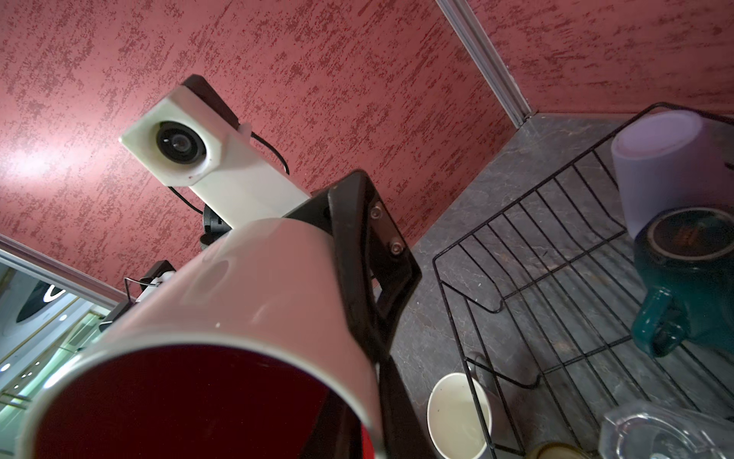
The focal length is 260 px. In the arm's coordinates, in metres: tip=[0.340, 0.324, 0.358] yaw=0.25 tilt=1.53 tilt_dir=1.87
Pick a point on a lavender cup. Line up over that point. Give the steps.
Lavender cup: pixel (667, 158)
Spot straight below the gripper: (359, 370)
Error right in the image ≈ 0.214 m
Error up in the image ≈ 0.172 m
Image right, in the arm's axes = (cos(yaw), sin(yaw)) = (cos(0.25), sin(0.25)) = (0.969, 0.247)
Image up, in the arm's axes = (-sin(yaw), cos(yaw)) = (-0.247, 0.969)
Move = error right × image right + error up × image up = 0.214 × (0.969, 0.247) + 0.172 × (-0.247, 0.969) = (0.165, 0.220) m
New position = tip + move = (0.340, 0.324) + (0.165, 0.220) = (0.505, 0.544) m
Distance to move = √(0.165² + 0.220²) = 0.275 m
Already lined up (within 0.02 m)? 0.275 ≥ 0.02, so no
